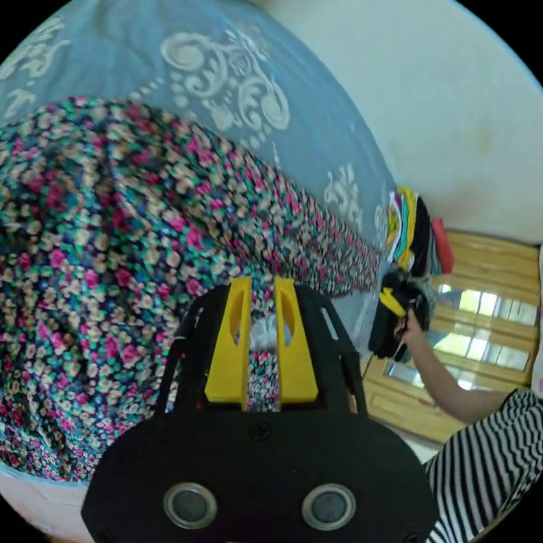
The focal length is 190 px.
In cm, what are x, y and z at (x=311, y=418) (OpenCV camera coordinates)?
(1.3, 4.4, 4.7)

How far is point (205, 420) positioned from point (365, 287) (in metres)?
0.794

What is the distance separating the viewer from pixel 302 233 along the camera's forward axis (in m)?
0.379

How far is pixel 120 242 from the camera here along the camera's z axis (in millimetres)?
159

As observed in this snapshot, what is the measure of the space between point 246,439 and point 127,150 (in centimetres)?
25.2

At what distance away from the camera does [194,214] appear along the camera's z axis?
216 millimetres

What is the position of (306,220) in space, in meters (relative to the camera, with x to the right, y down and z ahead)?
(0.072, -0.104, 0.383)

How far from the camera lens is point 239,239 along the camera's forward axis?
273 mm

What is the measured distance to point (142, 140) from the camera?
0.502ft

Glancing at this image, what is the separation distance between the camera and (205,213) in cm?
22.9

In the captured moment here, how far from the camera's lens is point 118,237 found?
156 millimetres

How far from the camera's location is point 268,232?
311mm

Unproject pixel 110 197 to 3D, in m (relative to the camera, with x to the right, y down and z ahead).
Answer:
(-0.160, -0.079, 0.143)

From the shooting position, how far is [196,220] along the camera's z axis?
21.9cm
